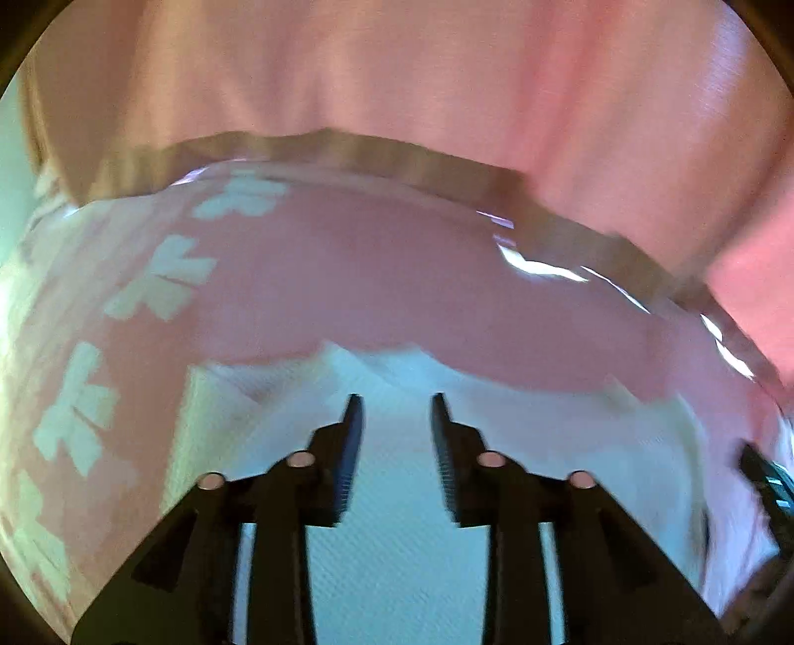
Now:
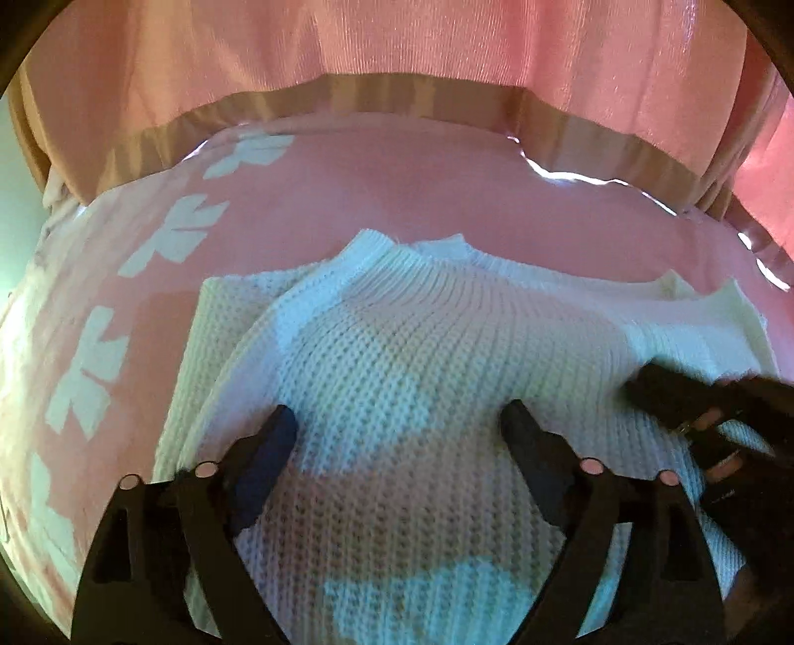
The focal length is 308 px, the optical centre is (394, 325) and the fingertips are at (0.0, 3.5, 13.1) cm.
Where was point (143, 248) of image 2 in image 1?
[130, 288]
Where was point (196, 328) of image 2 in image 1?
[185, 412]
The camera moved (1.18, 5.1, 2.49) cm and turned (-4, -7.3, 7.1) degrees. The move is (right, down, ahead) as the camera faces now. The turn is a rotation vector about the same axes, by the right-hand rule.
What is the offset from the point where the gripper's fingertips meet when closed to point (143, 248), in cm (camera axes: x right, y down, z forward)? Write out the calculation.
Match in image 1: (130, 288)
Lens distortion: too large to triangulate
Estimated depth: about 20.6 cm
Right of the camera: about -23.1 cm
Down from the camera: about -7.1 cm
Offset = (right, down, depth) - fingertips = (-23.1, -7.1, 20.6) - (0.0, 3.5, 13.1) = (-23.1, -10.6, 7.5) cm
If I closed now, would that point be between the fingertips? no
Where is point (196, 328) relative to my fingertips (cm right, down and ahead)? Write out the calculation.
Match in image 1: (185, 412)
Lens distortion: too large to triangulate
Estimated depth: about 13.0 cm
Right of the camera: about -9.9 cm
Down from the camera: about 0.2 cm
Offset = (right, down, depth) - fingertips = (-9.9, 0.2, 13.0) - (0.0, 3.5, 13.1) = (-9.9, -3.3, -0.1) cm
If I closed now, would that point be between the fingertips? no
